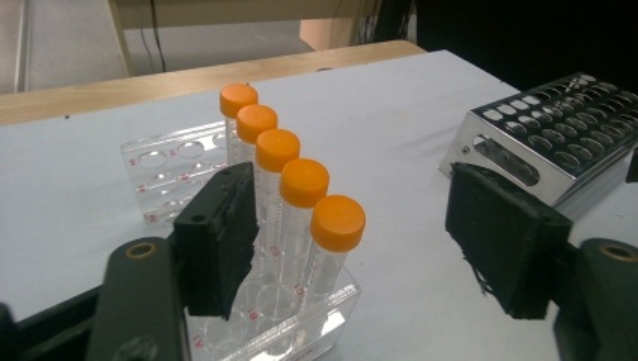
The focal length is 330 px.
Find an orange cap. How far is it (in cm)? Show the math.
Pixel: (304, 173)
Endpoints: (301, 207), (307, 159)
Apparent span = √((307 - 301)² + (207 - 159)²) = 48 px
Physical span ≈ 2.1 cm
Distance = focal length × physical span / apparent span = 330 × 2.1 / 48 = 14.4 cm
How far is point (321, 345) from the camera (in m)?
0.19
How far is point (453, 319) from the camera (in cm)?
23.0
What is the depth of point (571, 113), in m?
0.32
